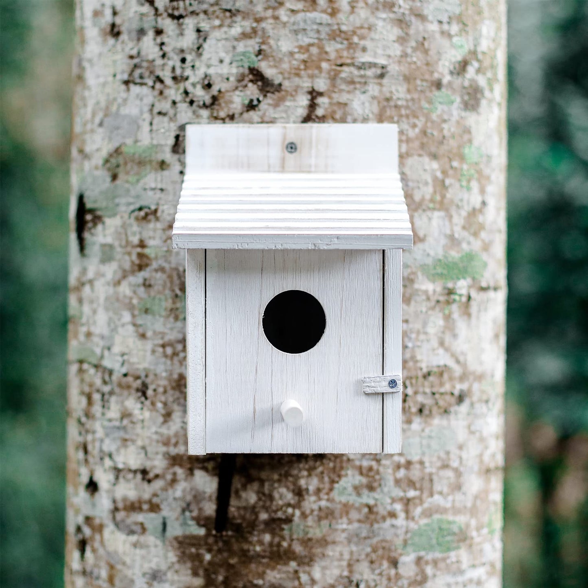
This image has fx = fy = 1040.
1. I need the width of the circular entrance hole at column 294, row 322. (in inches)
1.5 inches
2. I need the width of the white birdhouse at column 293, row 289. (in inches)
4.8 inches
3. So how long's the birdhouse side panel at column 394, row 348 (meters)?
0.115 meters
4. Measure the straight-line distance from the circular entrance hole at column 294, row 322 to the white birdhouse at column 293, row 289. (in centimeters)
2.4 centimeters
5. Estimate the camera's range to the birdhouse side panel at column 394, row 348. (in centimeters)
58.9 centimeters
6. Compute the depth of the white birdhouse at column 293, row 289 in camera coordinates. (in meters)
0.588 meters
